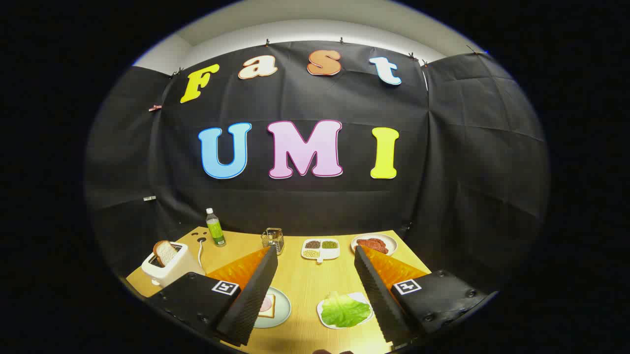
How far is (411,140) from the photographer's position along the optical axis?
804 mm

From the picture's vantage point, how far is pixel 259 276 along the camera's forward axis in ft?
0.289

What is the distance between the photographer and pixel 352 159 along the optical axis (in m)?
0.799

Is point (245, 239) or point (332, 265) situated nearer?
point (332, 265)

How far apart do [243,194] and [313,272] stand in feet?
1.865

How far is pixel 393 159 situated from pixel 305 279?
784 millimetres

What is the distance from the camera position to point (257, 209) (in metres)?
0.810

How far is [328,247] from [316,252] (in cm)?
6.3

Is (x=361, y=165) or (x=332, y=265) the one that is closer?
(x=332, y=265)

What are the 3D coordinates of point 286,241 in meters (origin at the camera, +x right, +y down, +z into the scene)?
(-0.167, 0.329, 0.746)

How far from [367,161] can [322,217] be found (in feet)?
1.360

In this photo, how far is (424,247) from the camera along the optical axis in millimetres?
799

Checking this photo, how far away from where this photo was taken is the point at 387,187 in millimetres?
840

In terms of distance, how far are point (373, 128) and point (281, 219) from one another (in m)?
0.742

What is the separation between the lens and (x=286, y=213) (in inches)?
32.38

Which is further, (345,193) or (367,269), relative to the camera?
(345,193)

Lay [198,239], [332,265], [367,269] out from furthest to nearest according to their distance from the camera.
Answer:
[198,239] → [332,265] → [367,269]

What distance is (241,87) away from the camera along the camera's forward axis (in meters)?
0.689

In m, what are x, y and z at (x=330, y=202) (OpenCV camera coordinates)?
(0.053, 0.111, 0.828)

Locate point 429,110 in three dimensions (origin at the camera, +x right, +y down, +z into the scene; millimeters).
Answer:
(715, -542, 762)

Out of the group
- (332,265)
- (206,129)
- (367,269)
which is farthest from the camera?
(206,129)

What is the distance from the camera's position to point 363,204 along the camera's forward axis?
0.845 metres

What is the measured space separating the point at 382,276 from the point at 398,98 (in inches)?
40.57
